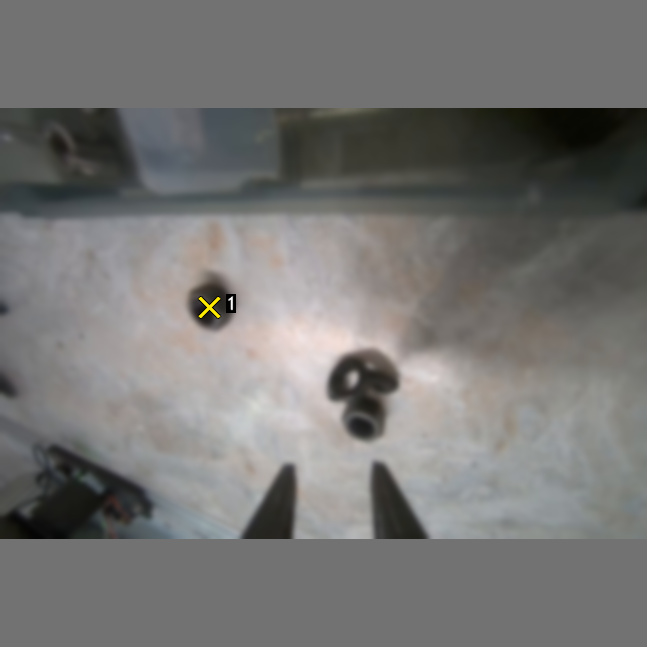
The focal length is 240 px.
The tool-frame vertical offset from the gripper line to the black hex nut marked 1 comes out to four centimetres up.
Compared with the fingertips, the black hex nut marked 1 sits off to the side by seven centimetres to the left.
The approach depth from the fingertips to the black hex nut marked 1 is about seven centimetres.
